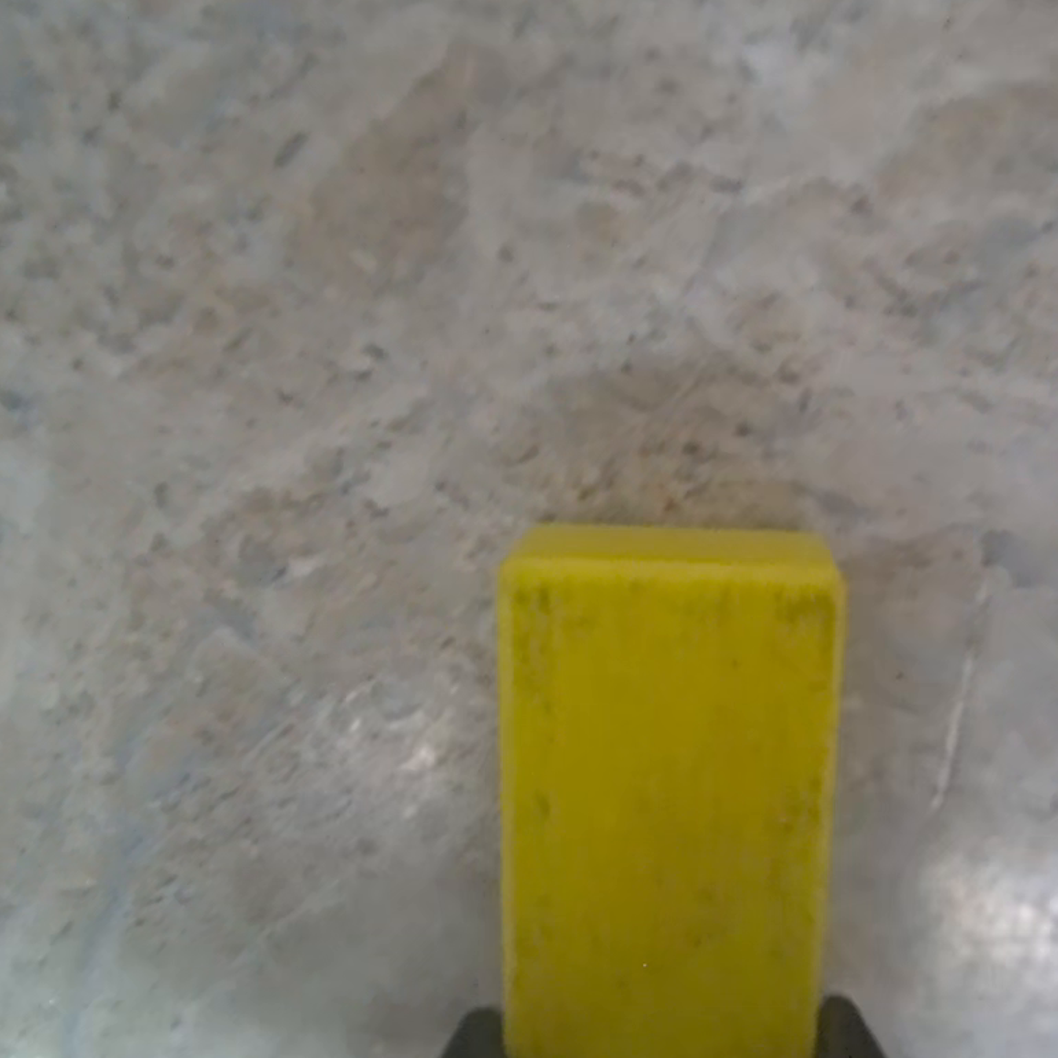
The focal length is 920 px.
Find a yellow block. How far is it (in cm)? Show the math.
Pixel: (629, 973)
Edge pixels: (503, 911), (822, 911)
Apparent size = 822 - 503 = 319 px
True size ≈ 2.5 cm
Depth = focal length · true size / apparent size = 920 · 2.5 / 319 = 7.2 cm
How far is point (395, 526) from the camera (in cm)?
8.2
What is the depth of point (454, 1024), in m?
0.09
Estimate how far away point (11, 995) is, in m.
0.09
